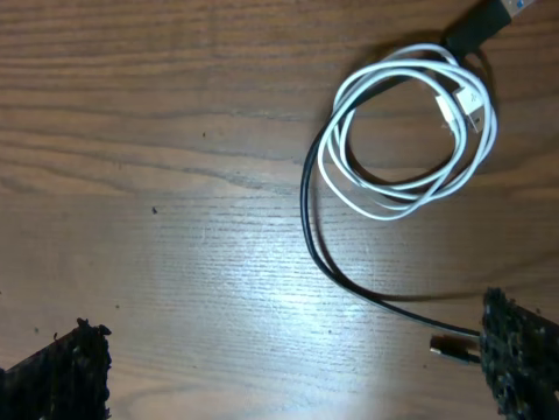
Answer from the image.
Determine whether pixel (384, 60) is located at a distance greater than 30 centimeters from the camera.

no

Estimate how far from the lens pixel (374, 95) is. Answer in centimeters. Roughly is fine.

21 centimeters

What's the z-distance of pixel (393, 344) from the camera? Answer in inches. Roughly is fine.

11 inches

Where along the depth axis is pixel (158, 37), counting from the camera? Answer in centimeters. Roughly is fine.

22 centimeters

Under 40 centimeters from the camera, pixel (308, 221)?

yes

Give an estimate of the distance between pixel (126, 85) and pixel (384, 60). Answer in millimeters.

154 millimeters

